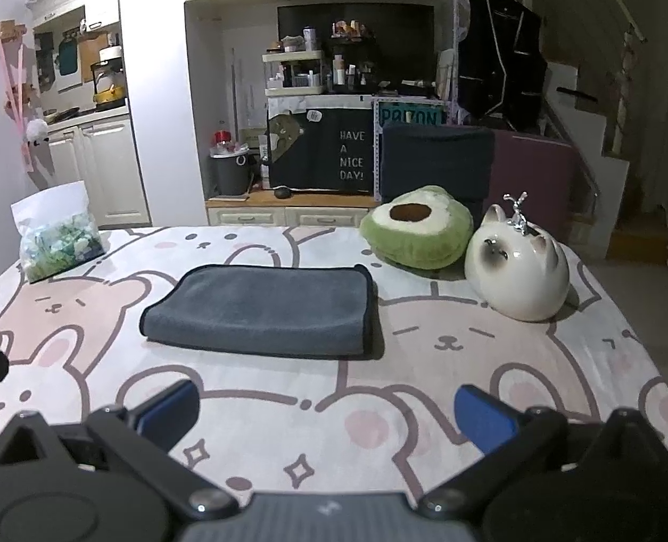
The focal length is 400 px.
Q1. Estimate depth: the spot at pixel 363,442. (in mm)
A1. ~351 mm

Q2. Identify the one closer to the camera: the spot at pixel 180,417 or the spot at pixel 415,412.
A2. the spot at pixel 180,417

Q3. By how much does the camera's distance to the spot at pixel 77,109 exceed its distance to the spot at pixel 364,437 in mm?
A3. ~1976 mm

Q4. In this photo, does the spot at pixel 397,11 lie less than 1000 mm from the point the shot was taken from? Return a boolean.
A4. false

